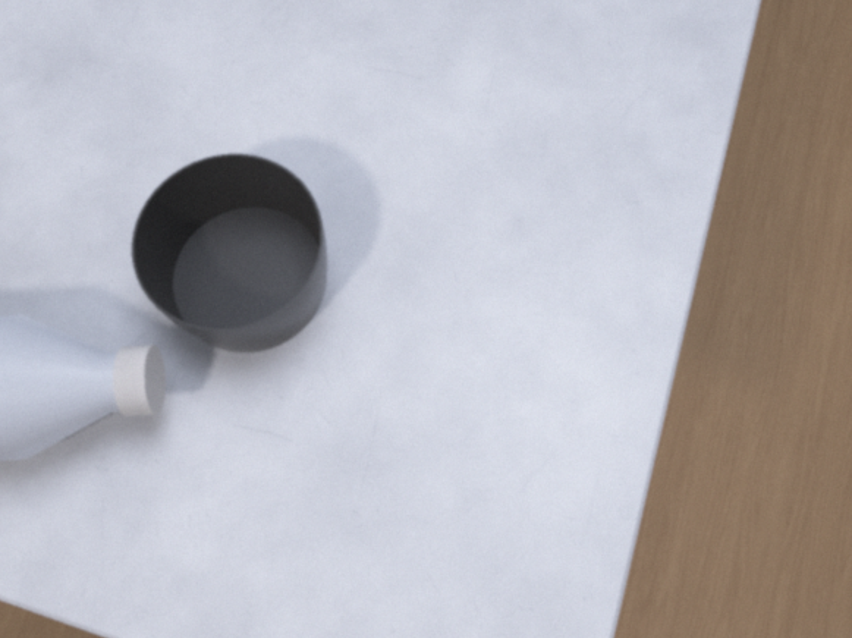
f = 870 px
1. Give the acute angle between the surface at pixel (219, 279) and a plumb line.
Roughly 90 degrees
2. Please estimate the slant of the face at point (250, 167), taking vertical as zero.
Roughly 3 degrees
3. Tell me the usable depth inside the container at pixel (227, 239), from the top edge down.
Roughly 0.045 m
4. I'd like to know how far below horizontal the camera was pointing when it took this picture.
Roughly 71 degrees
